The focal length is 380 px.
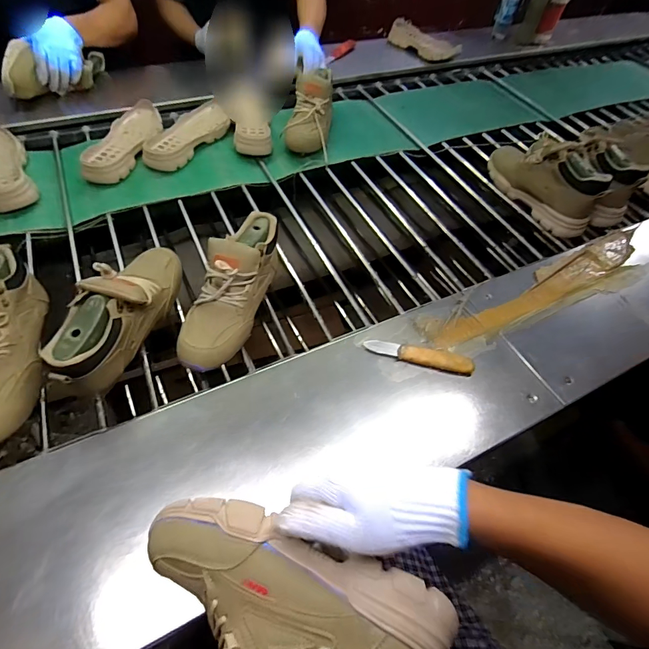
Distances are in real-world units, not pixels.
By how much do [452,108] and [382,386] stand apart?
3.127ft

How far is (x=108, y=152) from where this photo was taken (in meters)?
0.826

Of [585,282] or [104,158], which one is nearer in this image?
[585,282]

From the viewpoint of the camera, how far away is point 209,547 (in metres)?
0.325

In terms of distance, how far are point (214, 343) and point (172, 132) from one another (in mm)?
623

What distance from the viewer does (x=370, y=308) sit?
3.556 ft

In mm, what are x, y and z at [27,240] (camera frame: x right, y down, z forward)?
(-543, -154, 703)

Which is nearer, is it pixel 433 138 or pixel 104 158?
pixel 104 158

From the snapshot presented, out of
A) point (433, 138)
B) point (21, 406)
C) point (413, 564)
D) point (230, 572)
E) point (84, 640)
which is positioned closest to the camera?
point (230, 572)

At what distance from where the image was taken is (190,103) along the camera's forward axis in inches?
38.23

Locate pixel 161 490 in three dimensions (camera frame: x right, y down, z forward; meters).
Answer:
(-0.192, 0.195, 0.452)

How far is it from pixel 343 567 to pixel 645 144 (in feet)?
3.735

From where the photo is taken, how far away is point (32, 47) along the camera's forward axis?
85.5cm

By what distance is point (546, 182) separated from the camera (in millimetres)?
788

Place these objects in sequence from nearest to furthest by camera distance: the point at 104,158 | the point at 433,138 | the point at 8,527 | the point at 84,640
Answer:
the point at 84,640
the point at 8,527
the point at 104,158
the point at 433,138

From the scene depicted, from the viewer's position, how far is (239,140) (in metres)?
0.899

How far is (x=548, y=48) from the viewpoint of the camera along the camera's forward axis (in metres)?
1.345

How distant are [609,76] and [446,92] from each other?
2.148 ft

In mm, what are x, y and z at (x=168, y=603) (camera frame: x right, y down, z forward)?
(-160, 285, 393)

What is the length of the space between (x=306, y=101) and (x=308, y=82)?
4.2cm

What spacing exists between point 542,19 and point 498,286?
3.920 feet

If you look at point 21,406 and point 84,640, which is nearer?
point 84,640

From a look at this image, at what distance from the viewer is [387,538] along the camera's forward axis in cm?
29.5
